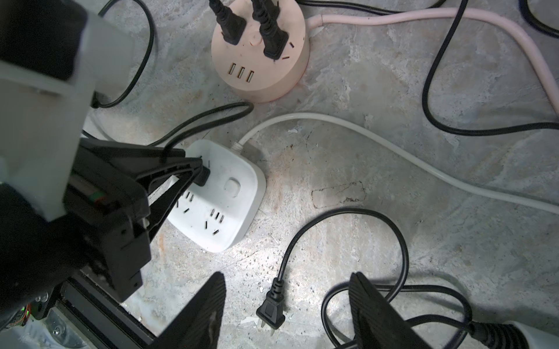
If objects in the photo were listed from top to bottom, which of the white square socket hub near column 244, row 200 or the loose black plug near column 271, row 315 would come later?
The loose black plug.

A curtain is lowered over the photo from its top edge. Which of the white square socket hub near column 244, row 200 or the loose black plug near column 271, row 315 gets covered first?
The white square socket hub.

